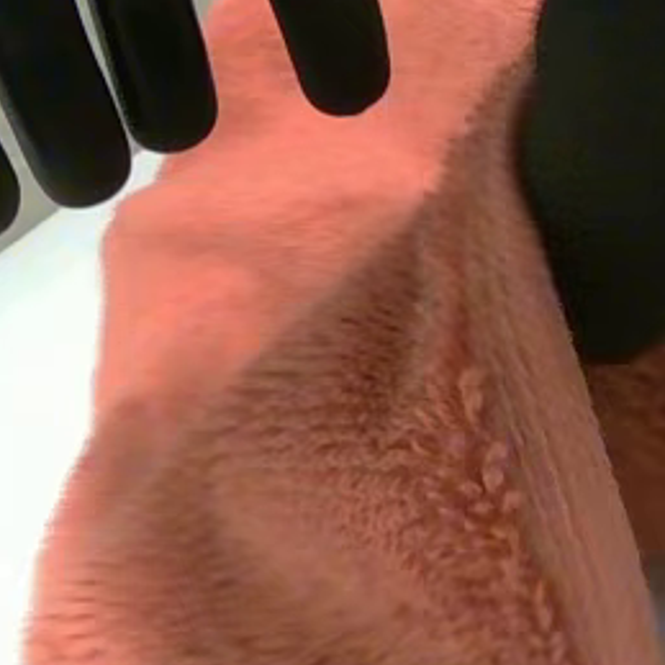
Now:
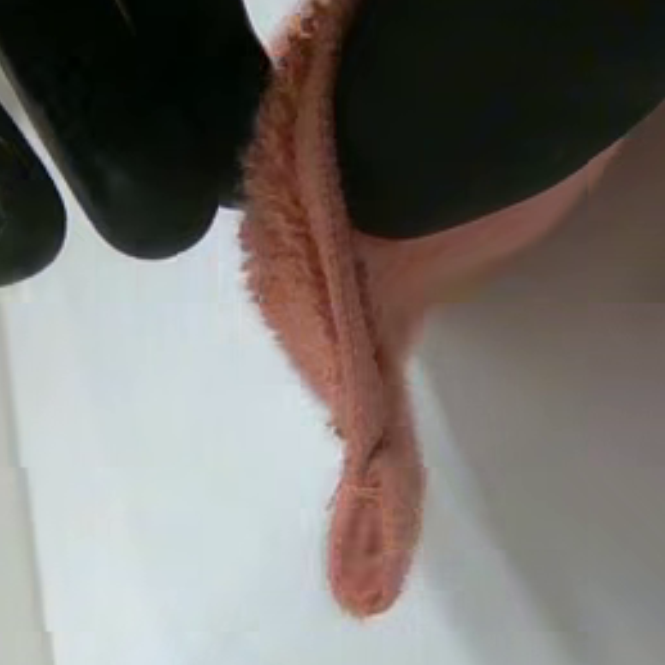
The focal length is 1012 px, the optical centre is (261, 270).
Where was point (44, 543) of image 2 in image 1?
out of view
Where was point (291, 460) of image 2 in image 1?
out of view
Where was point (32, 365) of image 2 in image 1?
out of view
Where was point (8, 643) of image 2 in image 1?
out of view
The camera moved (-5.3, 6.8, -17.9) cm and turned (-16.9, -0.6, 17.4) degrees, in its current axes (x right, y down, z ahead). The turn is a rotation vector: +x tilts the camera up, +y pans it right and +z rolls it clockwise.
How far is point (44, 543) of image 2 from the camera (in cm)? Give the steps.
Match in image 1: out of view, so can't triangulate
Depth by eye ≈ 47.0 cm
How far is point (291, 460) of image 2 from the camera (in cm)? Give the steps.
Match in image 1: out of view, so can't triangulate
Depth by eye ≈ 36.5 cm
